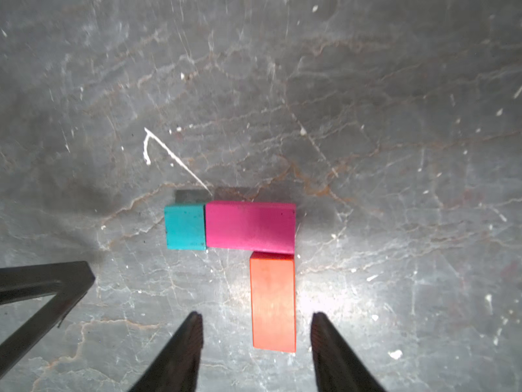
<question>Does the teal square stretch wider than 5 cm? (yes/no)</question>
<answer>No</answer>
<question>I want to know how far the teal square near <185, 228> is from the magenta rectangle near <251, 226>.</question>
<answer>Around 5 cm</answer>
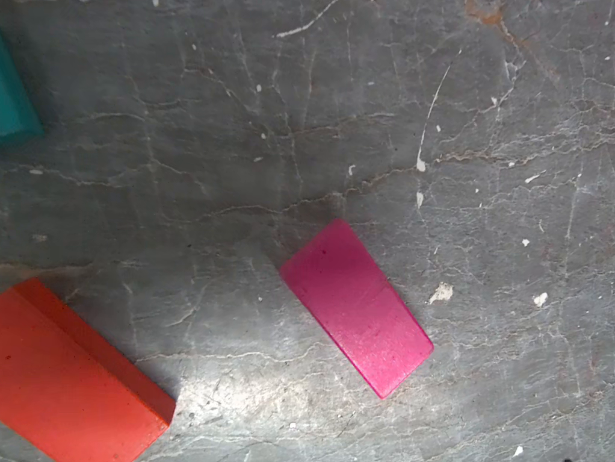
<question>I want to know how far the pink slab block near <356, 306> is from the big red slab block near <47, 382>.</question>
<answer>Around 10 cm</answer>
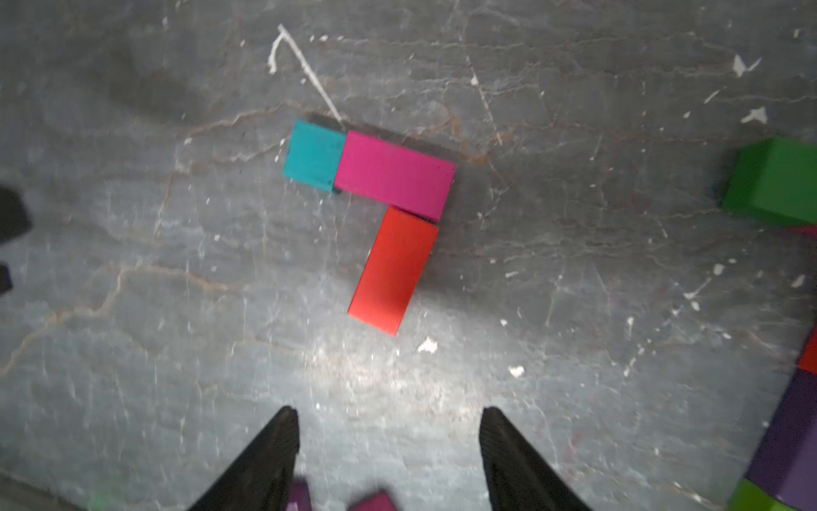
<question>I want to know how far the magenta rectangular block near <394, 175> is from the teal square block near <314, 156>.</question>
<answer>Around 5 cm</answer>
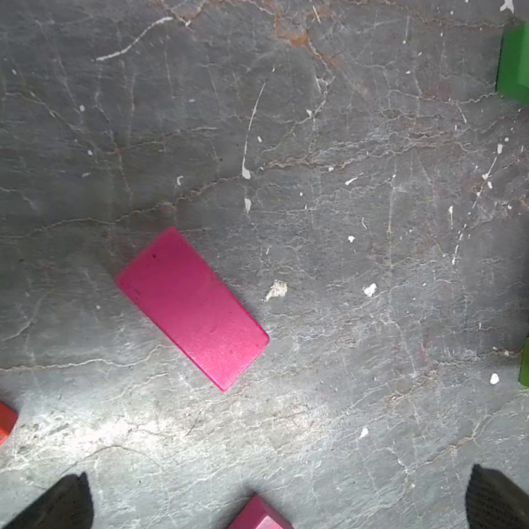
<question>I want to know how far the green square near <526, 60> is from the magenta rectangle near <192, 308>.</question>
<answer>Around 21 cm</answer>
